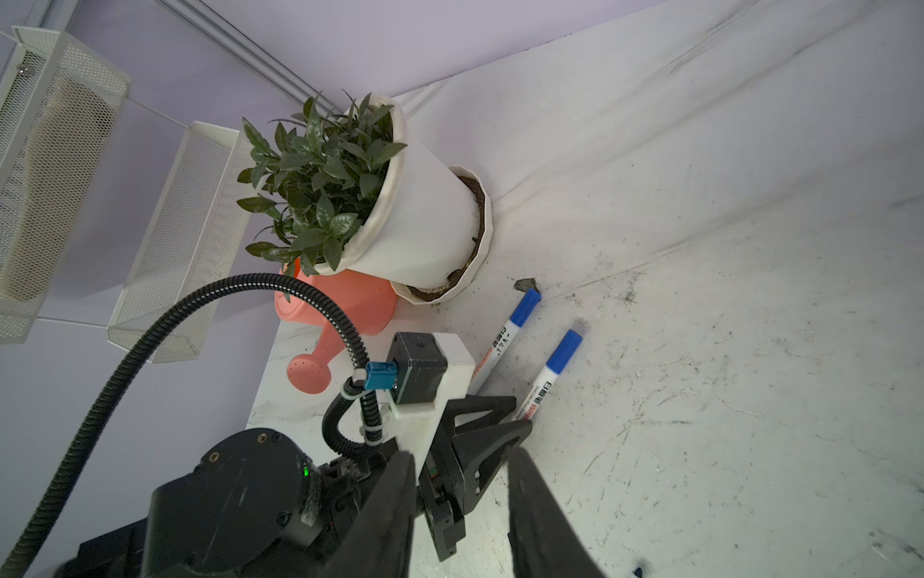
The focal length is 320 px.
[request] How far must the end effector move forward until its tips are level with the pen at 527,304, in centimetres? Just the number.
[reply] 19.6
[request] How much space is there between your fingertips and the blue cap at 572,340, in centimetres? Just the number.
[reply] 19.4
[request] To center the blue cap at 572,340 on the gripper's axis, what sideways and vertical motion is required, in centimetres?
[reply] 9.3 to the right, 7.0 down
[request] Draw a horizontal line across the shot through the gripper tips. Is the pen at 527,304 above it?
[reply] Yes
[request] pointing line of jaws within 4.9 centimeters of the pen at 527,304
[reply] No
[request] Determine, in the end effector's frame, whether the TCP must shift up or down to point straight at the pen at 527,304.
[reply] down
